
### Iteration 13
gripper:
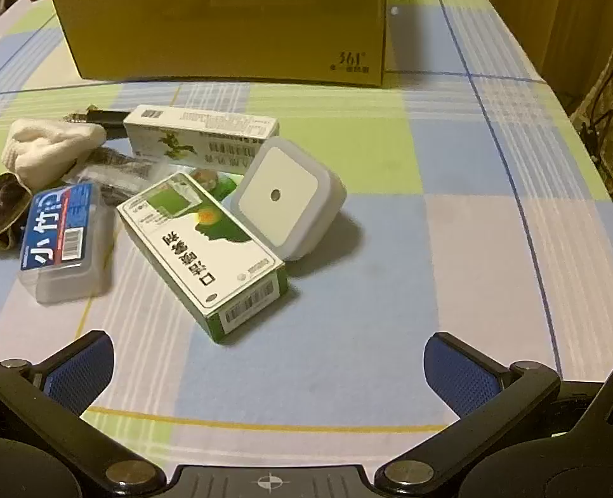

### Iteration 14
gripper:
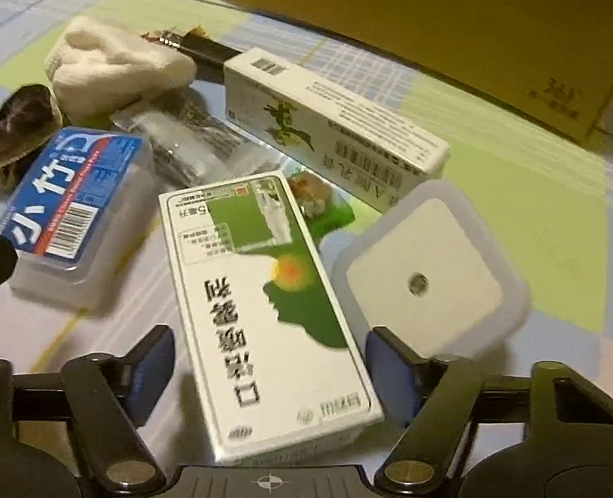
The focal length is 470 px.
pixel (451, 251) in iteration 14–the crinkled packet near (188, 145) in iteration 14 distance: 13 centimeters
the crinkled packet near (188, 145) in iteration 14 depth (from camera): 22 centimeters

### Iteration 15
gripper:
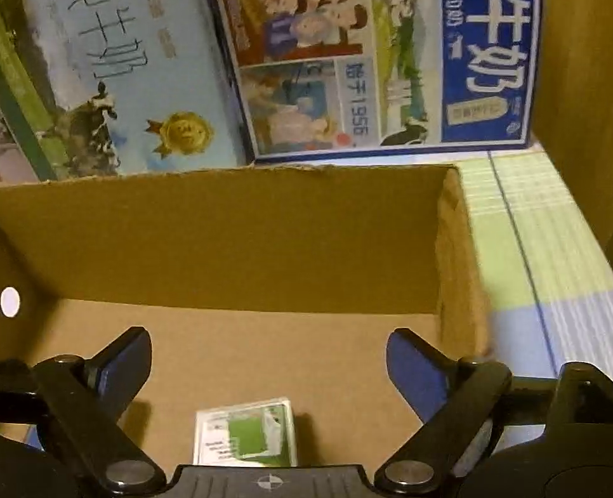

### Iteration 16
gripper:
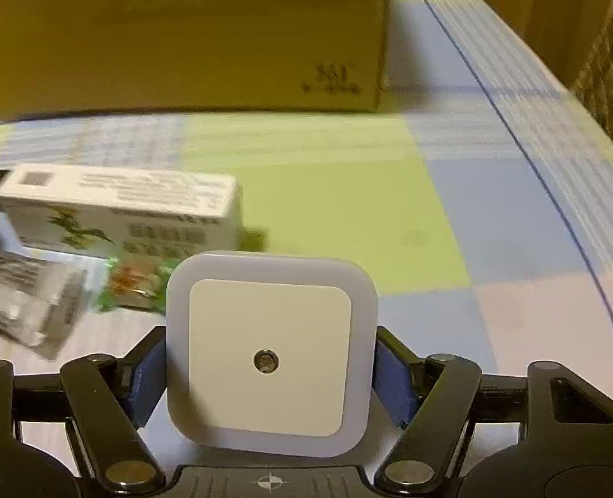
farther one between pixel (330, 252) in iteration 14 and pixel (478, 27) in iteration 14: pixel (478, 27) in iteration 14
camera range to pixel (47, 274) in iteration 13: 27 centimeters
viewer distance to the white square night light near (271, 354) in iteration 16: 12 centimeters
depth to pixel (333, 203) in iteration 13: 28 centimeters
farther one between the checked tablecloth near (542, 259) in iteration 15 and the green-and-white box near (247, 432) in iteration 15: the checked tablecloth
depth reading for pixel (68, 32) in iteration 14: 22 centimeters
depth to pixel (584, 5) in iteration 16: 73 centimeters
